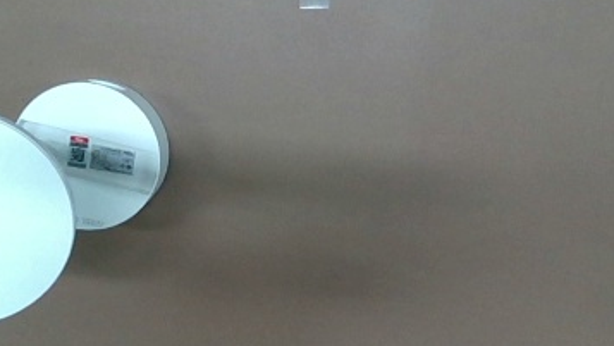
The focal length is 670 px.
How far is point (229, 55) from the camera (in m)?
0.54
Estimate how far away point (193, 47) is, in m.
0.54
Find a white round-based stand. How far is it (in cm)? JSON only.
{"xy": [102, 129], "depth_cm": 51.8}
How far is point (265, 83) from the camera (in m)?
0.54
